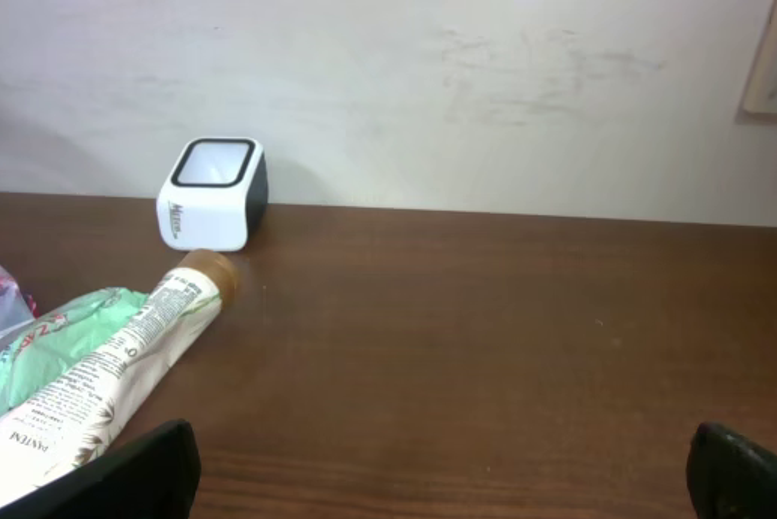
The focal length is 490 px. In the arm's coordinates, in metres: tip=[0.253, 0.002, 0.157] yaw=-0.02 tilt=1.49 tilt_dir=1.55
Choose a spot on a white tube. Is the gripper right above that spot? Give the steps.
White tube: at (59, 429)
Going straight down, the gripper lands: below the picture
Error right in the picture ≈ -0.205 m
Error up in the picture ≈ 0.121 m
Picture right, in the arm's axes = (cos(yaw), sin(yaw)) = (cos(-0.02), sin(-0.02)) = (1.000, -0.020)
Picture up, in the arm's axes = (-sin(yaw), cos(yaw)) = (0.020, 1.000)
Move = error right × picture right + error up × picture up = -0.205 × (1.000, -0.020) + 0.121 × (0.020, 1.000) = (-0.203, 0.125) m
Target = tip + move = (0.253, 0.002) + (-0.203, 0.125) = (0.050, 0.127) m
Distance to move = √((-0.203)² + 0.125²) = 0.238 m
Lined up (within 0.02 m)? 0.238 ≥ 0.02, so no
